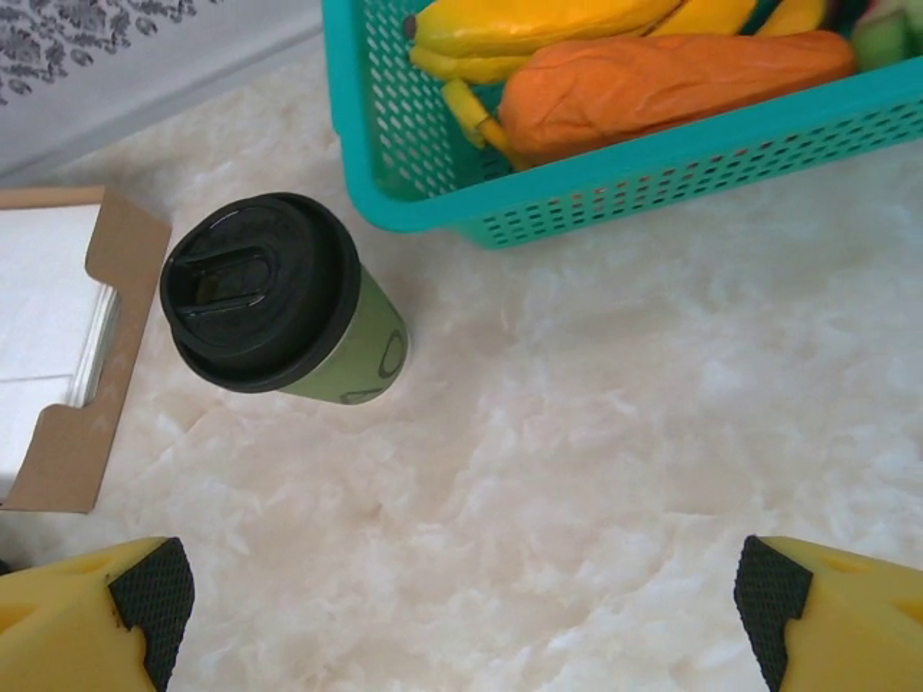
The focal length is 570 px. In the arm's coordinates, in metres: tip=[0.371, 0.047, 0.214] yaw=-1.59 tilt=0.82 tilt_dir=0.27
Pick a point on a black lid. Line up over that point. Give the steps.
Black lid: at (261, 281)
Spot straight below the gripper: (583, 549)
Gap right in the picture ≈ -0.108 m
Gap up in the picture ≈ 0.104 m
Picture right, in the arm's axes = (cos(yaw), sin(yaw)) = (cos(-1.59), sin(-1.59)) = (-0.019, -1.000)
Picture up, in the arm's axes = (-sin(yaw), cos(yaw)) = (1.000, -0.019)
Move = gap right · picture right + gap up · picture up = -0.108 · (-0.019, -1.000) + 0.104 · (1.000, -0.019) = (0.106, 0.106) m
New position = tip + move = (0.371, 0.047) + (0.106, 0.106) = (0.477, 0.153) m
Length of the move = √(0.106² + 0.106²) = 0.150 m
Lined up already (within 0.02 m)? 0.150 ≥ 0.02, so no
